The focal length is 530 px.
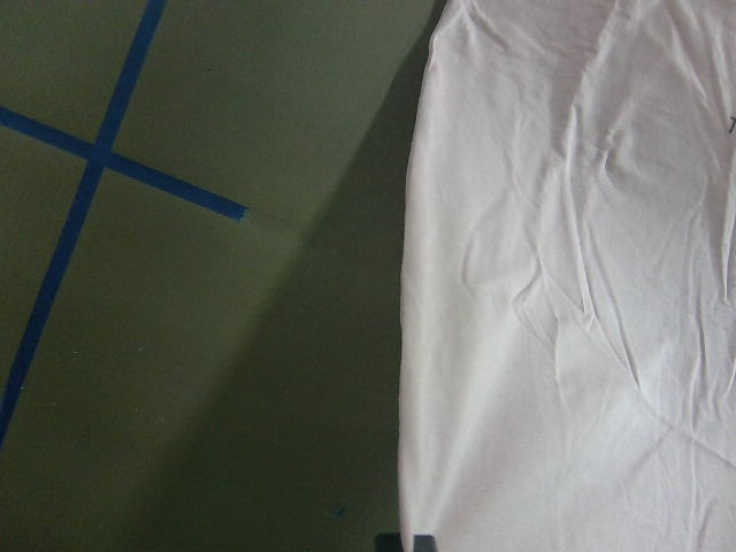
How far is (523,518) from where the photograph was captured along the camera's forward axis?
344 millimetres

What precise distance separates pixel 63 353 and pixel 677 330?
39.1 cm

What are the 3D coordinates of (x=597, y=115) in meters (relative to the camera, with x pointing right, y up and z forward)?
(0.142, 0.102, 0.332)

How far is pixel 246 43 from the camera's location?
12.60 inches

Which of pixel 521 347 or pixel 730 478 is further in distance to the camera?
pixel 730 478

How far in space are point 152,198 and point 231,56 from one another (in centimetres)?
9.8

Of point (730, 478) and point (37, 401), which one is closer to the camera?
point (37, 401)

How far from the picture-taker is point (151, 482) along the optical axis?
34.4 cm

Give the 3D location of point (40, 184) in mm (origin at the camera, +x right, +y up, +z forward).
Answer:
(-197, 57, 321)

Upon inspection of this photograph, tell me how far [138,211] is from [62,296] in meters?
0.070

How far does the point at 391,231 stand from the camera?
334 mm

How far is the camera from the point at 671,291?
34.3cm

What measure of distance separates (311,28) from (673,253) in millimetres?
266

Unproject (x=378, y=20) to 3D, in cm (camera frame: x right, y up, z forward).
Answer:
(0.6, 15.6, 32.2)

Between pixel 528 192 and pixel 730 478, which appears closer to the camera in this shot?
pixel 528 192

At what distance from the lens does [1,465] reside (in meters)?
0.339

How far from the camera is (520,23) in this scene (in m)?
0.326

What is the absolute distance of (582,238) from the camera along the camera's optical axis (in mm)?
336

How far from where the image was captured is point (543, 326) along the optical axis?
13.25 inches

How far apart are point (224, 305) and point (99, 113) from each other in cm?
13.6

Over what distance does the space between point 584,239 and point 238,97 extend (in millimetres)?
231
